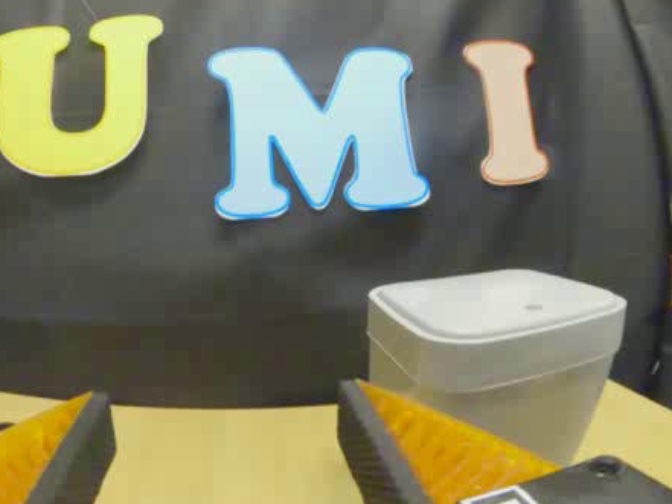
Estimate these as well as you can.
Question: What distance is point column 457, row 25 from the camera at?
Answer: roughly 36.3 in

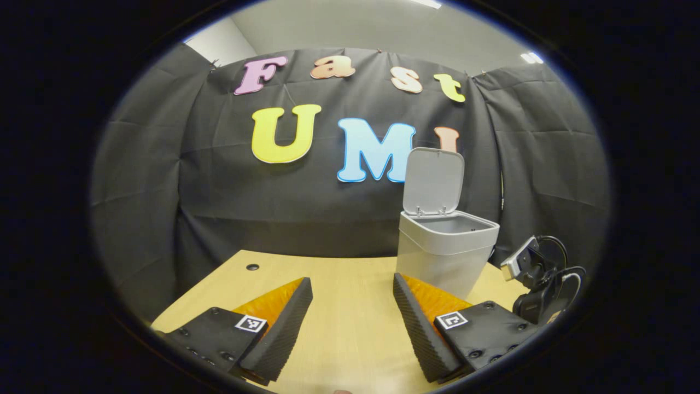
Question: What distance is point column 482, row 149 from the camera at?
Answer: roughly 33.9 in

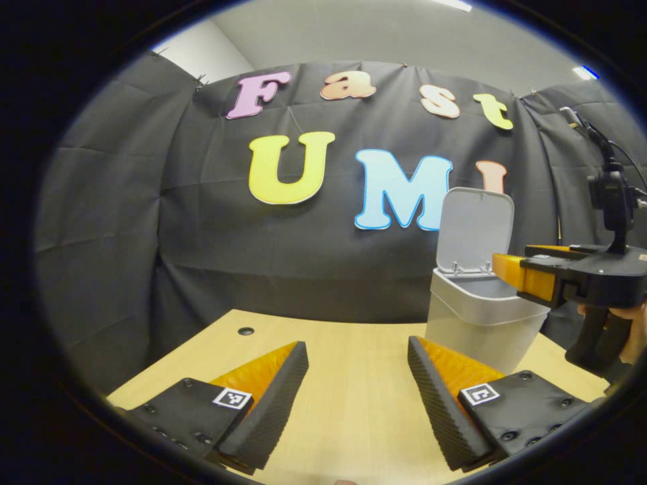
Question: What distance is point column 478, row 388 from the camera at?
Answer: roughly 2.1 in

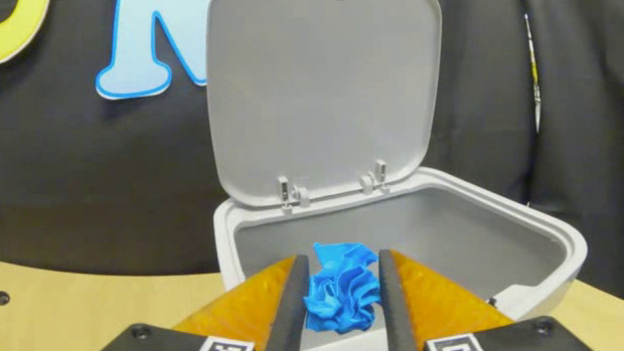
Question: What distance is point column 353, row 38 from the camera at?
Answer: roughly 9.2 in

